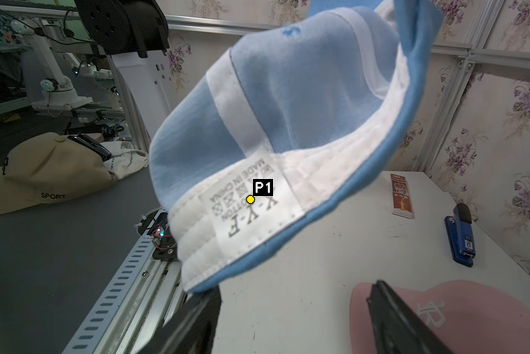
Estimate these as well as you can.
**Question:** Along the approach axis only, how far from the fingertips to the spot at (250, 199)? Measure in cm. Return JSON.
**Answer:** {"value_cm": 0.9}

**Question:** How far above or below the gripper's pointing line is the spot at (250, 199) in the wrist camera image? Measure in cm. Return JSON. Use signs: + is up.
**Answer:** {"up_cm": 4.0}

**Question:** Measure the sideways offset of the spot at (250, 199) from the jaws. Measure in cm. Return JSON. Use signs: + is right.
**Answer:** {"right_cm": -1.6}

